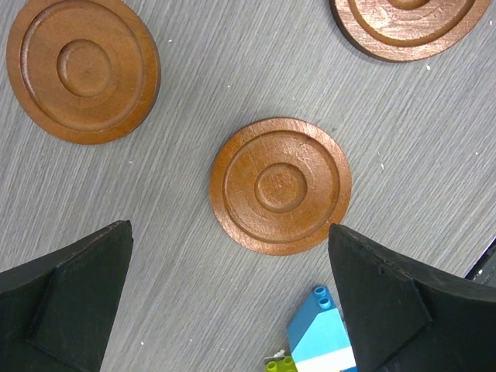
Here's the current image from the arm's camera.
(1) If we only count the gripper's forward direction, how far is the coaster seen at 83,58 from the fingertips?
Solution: About 0.145 m
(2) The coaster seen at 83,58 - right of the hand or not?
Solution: No
